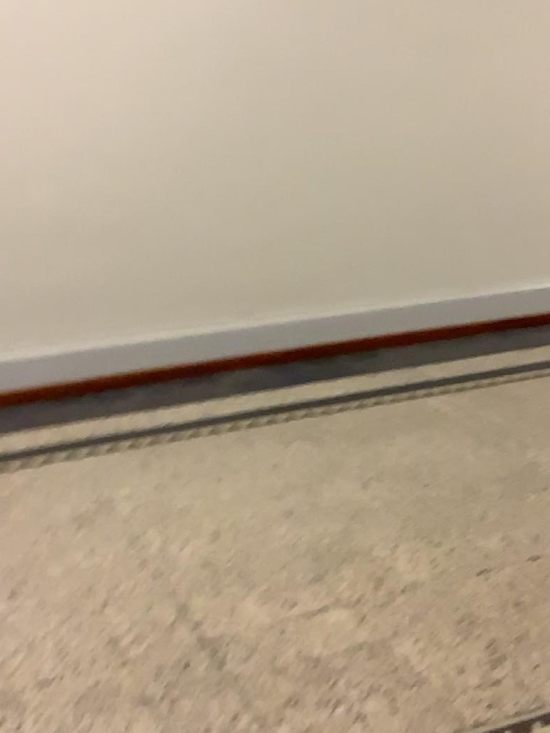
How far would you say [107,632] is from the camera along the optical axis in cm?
296

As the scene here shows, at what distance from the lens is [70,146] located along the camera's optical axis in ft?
15.4

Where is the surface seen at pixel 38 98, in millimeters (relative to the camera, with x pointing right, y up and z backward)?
(-967, 1096, -4575)

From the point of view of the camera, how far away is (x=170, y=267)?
196 inches

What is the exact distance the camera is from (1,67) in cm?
448

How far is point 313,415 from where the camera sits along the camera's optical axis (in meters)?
4.56

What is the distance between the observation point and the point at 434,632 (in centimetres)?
290

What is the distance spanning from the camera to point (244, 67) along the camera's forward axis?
16.0ft

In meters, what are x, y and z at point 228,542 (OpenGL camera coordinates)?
(-0.14, -0.53, -3.45)

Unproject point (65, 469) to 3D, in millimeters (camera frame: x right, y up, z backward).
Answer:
(-751, -364, -4082)

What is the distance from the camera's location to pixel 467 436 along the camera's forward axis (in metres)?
4.26

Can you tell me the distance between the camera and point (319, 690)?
2.67 metres

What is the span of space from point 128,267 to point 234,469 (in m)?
1.28
